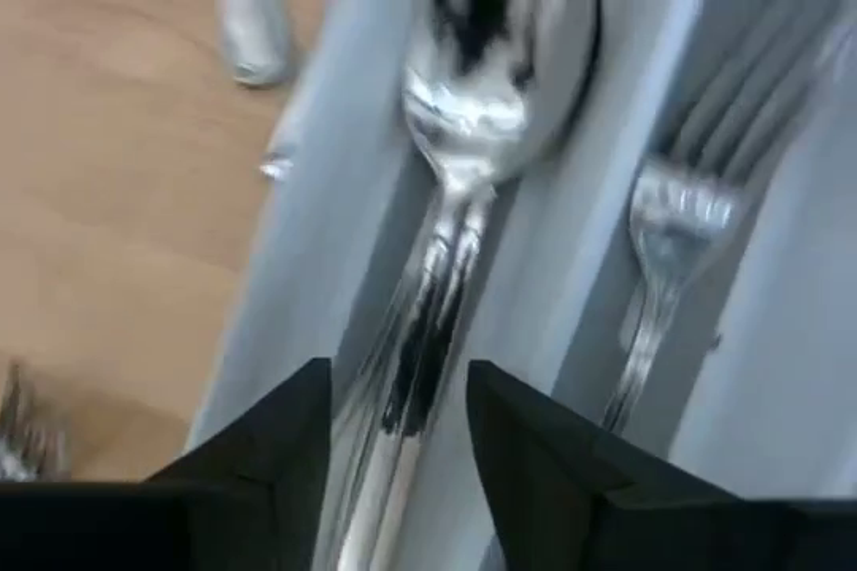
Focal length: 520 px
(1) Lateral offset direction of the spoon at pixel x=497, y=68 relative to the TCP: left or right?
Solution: right
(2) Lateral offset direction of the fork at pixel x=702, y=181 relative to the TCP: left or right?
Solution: right
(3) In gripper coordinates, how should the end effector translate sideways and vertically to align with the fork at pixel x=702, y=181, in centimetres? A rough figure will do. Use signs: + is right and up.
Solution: [7, 4]
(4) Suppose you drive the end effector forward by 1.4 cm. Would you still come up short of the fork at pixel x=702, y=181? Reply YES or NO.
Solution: YES
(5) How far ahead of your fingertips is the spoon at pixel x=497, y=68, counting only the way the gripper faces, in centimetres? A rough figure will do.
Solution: 3
